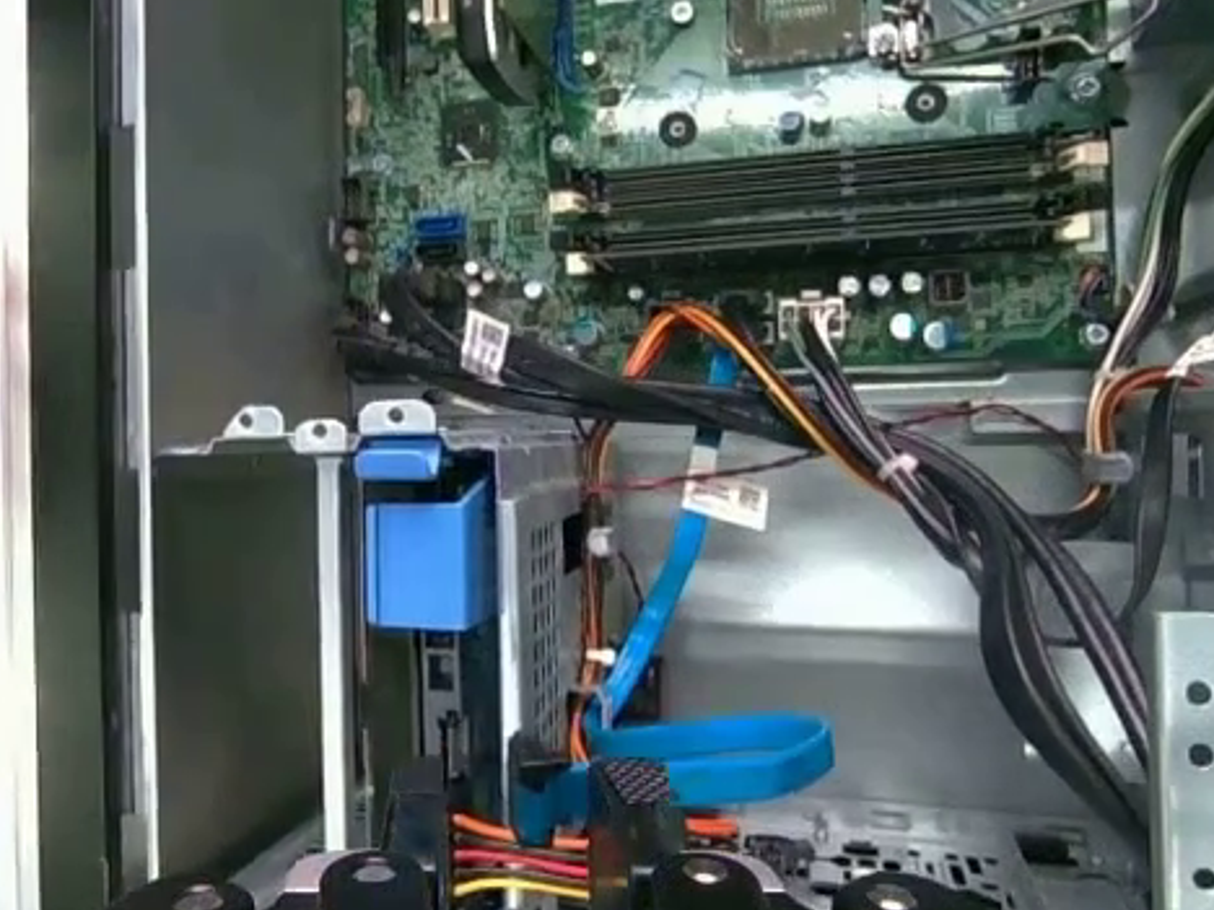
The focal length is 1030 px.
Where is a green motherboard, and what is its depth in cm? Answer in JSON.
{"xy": [735, 136], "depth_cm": 33.3}
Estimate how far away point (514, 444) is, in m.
0.242
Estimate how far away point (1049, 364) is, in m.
0.307
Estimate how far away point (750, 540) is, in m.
0.348
